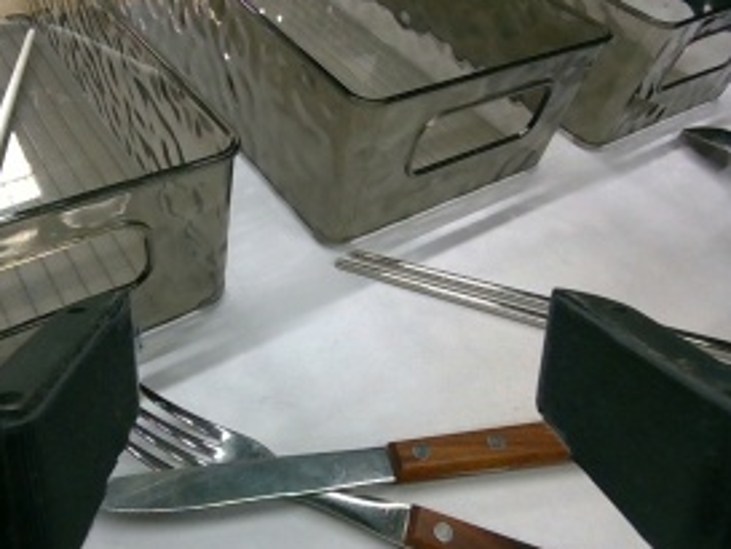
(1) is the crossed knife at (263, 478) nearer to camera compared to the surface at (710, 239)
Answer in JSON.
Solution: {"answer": true}
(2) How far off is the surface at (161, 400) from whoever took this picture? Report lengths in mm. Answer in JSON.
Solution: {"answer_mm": 191}
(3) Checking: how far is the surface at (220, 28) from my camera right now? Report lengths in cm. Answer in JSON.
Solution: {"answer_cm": 26.4}
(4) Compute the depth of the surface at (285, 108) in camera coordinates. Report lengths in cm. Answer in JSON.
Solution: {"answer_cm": 24.6}
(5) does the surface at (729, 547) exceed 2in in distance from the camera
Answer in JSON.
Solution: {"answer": true}
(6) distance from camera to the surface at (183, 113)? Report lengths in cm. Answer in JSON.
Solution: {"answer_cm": 20.2}
